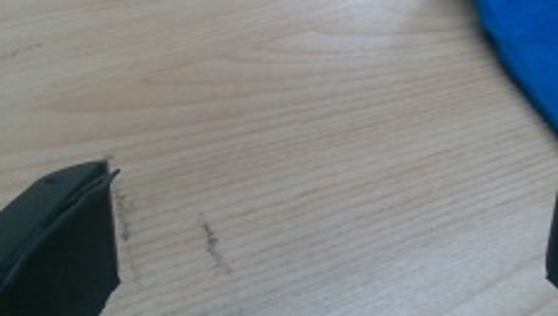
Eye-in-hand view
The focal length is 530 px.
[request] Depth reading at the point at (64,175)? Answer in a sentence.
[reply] The estimated depth of the point at (64,175) from the camera is 89 mm.
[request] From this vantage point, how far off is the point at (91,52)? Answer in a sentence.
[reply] The depth of the point at (91,52) is 181 mm.
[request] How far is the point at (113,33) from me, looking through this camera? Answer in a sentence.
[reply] Relative to the camera, the point at (113,33) sits at a depth of 187 mm.
